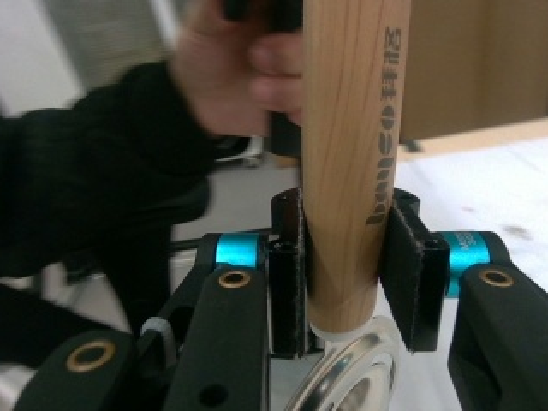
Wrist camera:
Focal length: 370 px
Need depth of the handle at 348,129 from the camera. Tell me briefly.
About 8.2 centimetres from the camera.
How far off is the handle at 348,129 from the spot at 506,168? Tell me briefly.
Approximately 42.2 centimetres.
Estimate the camera's range to the spot at 485,295. Tell me briefly.
Depth: 6.3 centimetres.
How far is the spot at 543,173 from me, looking through this camera? Tell me briefly.
Depth: 39.3 centimetres.
For the spot at 456,218 and the spot at 127,120, which is farther from the camera? Tell me briefly.
The spot at 456,218 sits farther back.
From where this photo was taken, how far away is the spot at 506,168? Tell me briefly.
It's roughly 41.7 centimetres from the lens.
